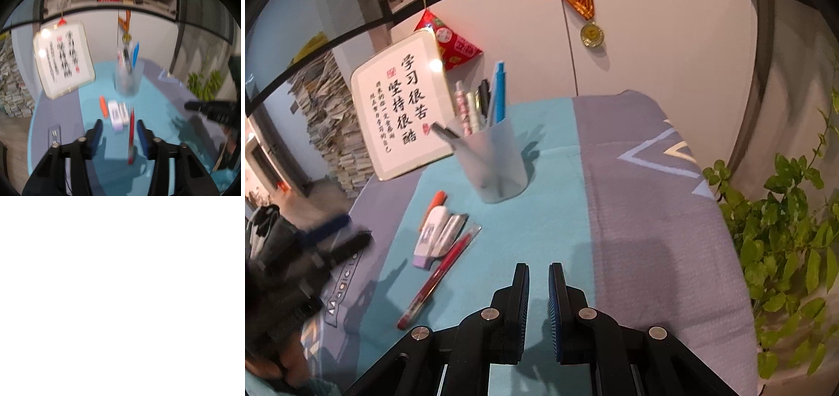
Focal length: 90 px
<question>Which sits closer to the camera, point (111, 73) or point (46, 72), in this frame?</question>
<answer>It's point (46, 72).</answer>
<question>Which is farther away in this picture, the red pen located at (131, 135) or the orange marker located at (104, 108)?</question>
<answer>The farther one is the orange marker.</answer>
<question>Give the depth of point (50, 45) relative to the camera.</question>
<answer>196mm, roughly.</answer>
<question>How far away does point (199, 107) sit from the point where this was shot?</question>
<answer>124mm.</answer>
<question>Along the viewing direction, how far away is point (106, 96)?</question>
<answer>Its depth is about 268mm.</answer>
